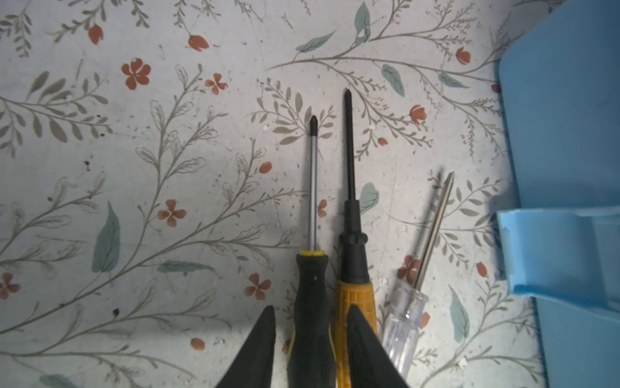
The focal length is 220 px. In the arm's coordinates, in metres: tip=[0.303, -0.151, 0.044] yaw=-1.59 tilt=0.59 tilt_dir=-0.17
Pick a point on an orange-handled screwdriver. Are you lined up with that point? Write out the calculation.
Orange-handled screwdriver: at (356, 291)
Where the gripper would land: (305, 305)
Error right in the image ≈ 0.027 m
Error up in the image ≈ 0.006 m
Image right, in the arm's axes = (cos(yaw), sin(yaw)) = (cos(-1.59), sin(-1.59)) = (-0.019, -1.000)
Image up, in the arm's axes = (-sin(yaw), cos(yaw)) = (1.000, -0.019)
Move = error right × image right + error up × image up = 0.027 × (-0.019, -1.000) + 0.006 × (1.000, -0.019) = (0.005, -0.027) m
New position = tip + move = (0.303, -0.151) + (0.005, -0.027) = (0.308, -0.178) m
Distance to move = √(0.005² + (-0.027)²) = 0.027 m
Lined up (within 0.02 m)? 0.027 ≥ 0.02, so no
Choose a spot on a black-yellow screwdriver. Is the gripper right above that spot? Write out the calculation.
Black-yellow screwdriver: at (311, 348)
Where the gripper would land: (305, 305)
Error right in the image ≈ 0.002 m
Error up in the image ≈ -0.018 m
Image right, in the arm's axes = (cos(yaw), sin(yaw)) = (cos(-1.59), sin(-1.59)) = (-0.019, -1.000)
Image up, in the arm's axes = (-sin(yaw), cos(yaw)) = (1.000, -0.019)
Move = error right × image right + error up × image up = 0.002 × (-0.019, -1.000) + (-0.018) × (1.000, -0.019) = (-0.018, -0.002) m
New position = tip + move = (0.303, -0.151) + (-0.018, -0.002) = (0.285, -0.153) m
Distance to move = √((-0.018)² + (-0.002)²) = 0.018 m
Lined up (within 0.02 m)? 0.018 < 0.02, so yes
